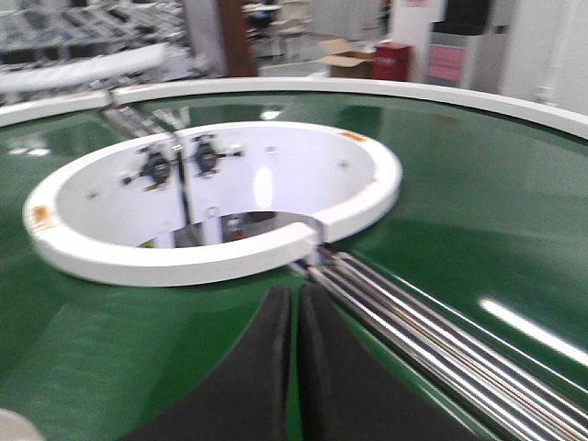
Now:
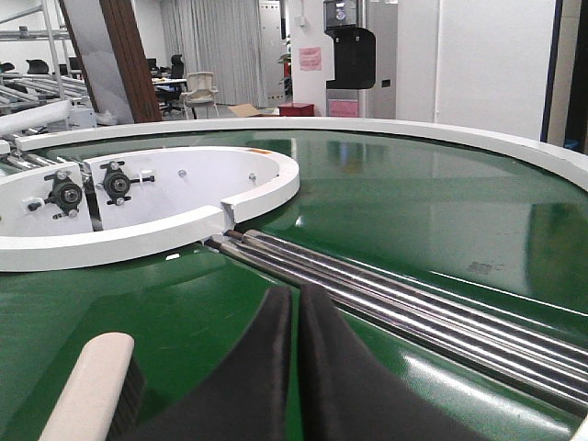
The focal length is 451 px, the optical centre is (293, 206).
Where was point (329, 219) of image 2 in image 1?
[428, 246]
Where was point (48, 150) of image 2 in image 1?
[142, 103]
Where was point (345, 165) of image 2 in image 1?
[449, 161]
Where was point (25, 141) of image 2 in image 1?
[122, 93]
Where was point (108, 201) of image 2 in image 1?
[198, 173]
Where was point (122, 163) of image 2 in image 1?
[213, 137]
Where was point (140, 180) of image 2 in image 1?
[228, 155]
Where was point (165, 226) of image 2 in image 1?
[254, 248]
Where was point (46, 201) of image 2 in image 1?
[139, 174]
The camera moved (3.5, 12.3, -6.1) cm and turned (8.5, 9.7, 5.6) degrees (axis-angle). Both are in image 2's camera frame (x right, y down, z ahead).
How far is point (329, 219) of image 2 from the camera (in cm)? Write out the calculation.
Match in image 1: (428, 246)
Lens distortion: small
Without the rotation = (428, 246) rotated by (-8.5, -9.7, -5.6) degrees = (357, 303)
Disparity in y = 303 − 219 = 84 px
Pixels from centre = 303 − 206 = 97 px
Depth = (focal length × move down − pixels from centre × move ahead) / disparity = (451 × 12.3 − 97 × (-6.1)) / 84 = (5547.3 − (-591.7)) / 84 = 6139 / 84 = 73.1 cm
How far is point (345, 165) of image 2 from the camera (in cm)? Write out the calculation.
Match in image 1: (449, 161)
Lens distortion: small
Without the rotation = (449, 161) rotated by (-8.5, -9.7, -5.6) degrees = (365, 218)
Disparity in y = 218 − 165 = 53 px
Pixels from centre = 218 − 206 = 12 px
Depth = (focal length × move down − pixels from centre × move ahead) / disparity = (451 × 12.3 − 12 × (-6.1)) / 53 = (5547.3 − (-73.2)) / 53 = 5620.5 / 53 = 106.0 cm
